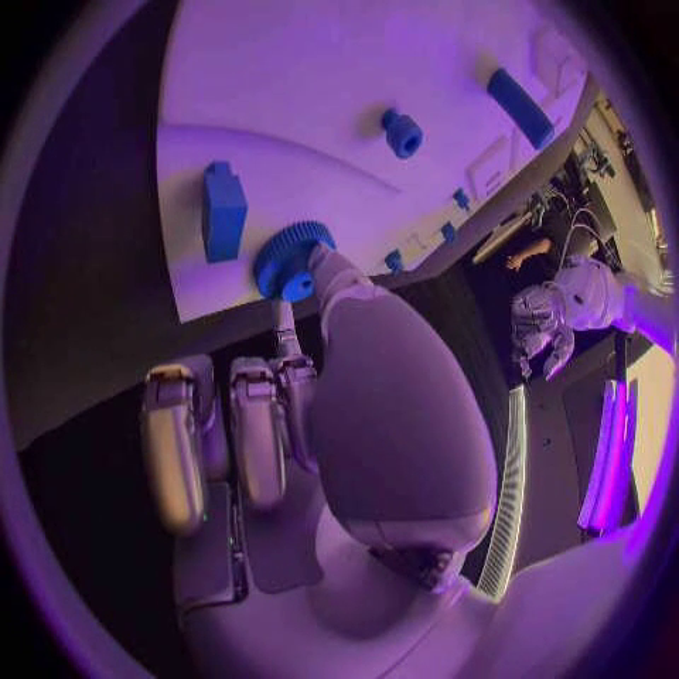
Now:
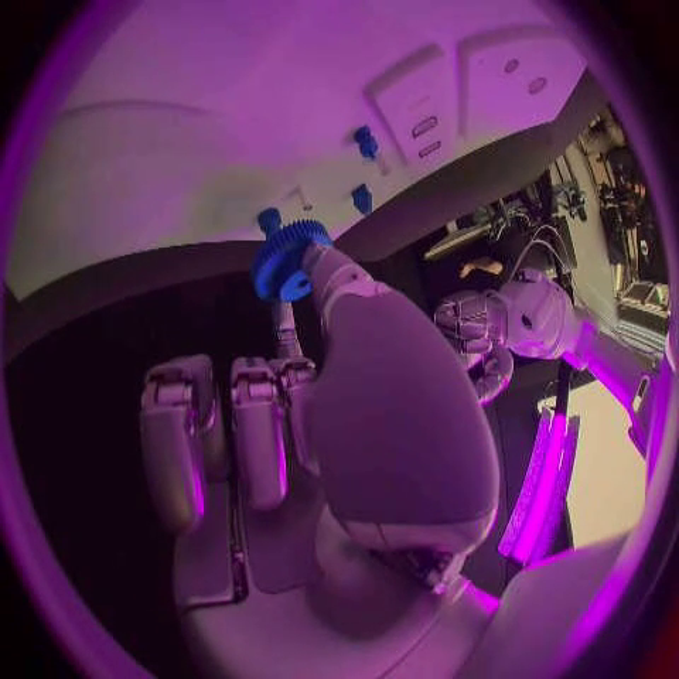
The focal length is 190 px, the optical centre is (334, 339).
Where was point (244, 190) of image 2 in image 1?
[389, 239]
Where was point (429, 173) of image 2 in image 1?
[488, 199]
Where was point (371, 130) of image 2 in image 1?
[462, 189]
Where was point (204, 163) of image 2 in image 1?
[380, 223]
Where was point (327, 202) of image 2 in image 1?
[425, 239]
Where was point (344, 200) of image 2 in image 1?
[434, 235]
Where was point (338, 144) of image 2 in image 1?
[444, 202]
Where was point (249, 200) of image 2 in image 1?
[388, 245]
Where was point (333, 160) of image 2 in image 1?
[438, 212]
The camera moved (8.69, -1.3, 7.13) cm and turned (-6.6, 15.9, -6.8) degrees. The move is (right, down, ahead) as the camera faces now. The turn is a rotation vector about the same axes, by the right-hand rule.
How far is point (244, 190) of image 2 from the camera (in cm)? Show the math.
Match in image 1: (389, 239)
Lens distortion: too large to triangulate
Estimated depth ≈ 11.9 cm
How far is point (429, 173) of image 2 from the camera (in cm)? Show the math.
Match in image 1: (488, 199)
Lens distortion: too large to triangulate
Estimated depth ≈ 19.5 cm
